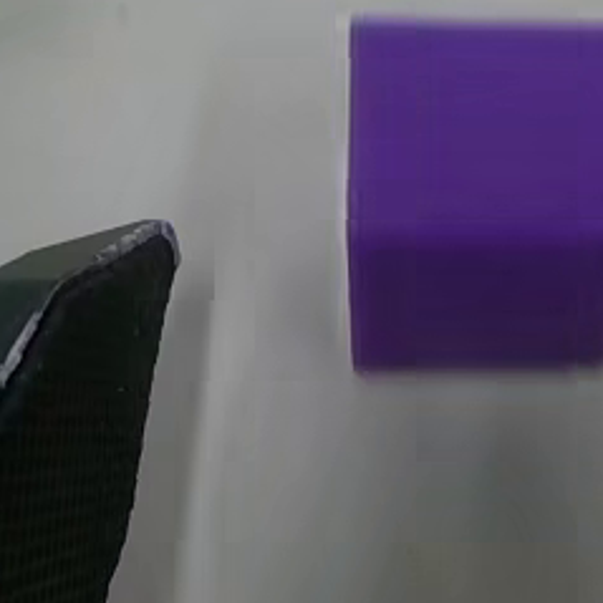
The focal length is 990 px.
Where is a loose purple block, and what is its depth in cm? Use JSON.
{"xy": [500, 190], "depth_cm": 9.0}
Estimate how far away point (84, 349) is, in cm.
7.6
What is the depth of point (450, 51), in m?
0.101
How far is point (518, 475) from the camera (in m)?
0.102
